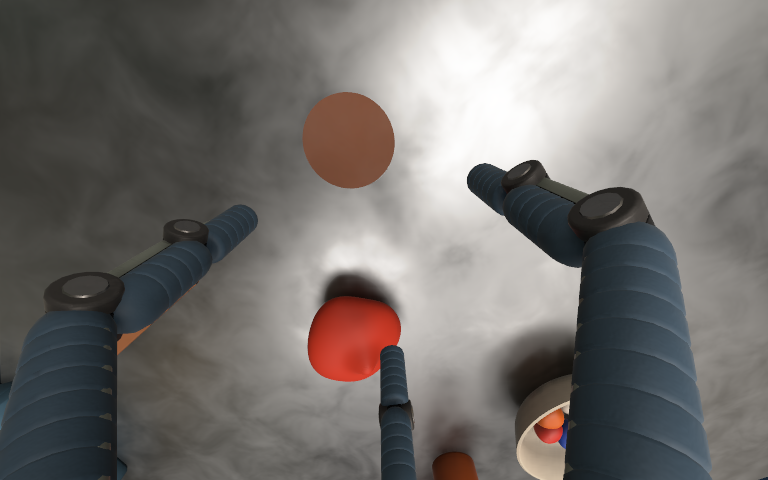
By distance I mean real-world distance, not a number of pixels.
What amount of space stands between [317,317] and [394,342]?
75mm

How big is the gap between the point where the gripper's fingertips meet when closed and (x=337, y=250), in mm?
98

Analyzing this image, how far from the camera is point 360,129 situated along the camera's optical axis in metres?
0.213

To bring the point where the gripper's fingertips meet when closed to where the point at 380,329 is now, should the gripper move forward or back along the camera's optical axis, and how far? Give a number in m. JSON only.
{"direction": "forward", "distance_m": 0.084}

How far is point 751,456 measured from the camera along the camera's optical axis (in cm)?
39.8

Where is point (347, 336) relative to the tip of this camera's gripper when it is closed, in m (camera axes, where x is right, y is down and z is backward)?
(-0.023, 0.069, -0.074)

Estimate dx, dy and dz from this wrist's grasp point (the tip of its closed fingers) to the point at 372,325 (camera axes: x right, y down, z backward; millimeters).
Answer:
(-3, 61, -80)

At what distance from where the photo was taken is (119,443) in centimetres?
36.6

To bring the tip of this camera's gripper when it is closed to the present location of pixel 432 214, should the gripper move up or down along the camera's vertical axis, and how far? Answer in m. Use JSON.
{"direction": "up", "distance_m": 0.032}

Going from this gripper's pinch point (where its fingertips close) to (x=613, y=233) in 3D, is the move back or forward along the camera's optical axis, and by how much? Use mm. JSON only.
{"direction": "back", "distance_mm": 104}

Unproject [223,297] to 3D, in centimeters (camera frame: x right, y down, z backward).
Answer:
(-15.2, 5.4, -27.7)

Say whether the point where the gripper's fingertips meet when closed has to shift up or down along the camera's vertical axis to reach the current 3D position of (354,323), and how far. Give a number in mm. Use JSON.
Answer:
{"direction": "down", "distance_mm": 58}

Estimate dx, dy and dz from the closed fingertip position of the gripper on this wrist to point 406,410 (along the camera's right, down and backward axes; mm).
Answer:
(19, 81, 9)

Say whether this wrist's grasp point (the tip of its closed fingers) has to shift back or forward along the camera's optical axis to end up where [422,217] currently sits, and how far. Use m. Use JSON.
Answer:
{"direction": "forward", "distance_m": 0.080}

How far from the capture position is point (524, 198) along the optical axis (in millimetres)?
94

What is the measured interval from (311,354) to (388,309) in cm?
7.6

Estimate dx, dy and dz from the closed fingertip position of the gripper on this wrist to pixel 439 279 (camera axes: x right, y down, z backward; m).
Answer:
(0.058, 0.026, -0.106)

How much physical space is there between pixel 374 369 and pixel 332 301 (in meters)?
0.075

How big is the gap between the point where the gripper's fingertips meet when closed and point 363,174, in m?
0.086

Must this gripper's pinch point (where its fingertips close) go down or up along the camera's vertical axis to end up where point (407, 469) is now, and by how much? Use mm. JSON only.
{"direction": "down", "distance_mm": 90}
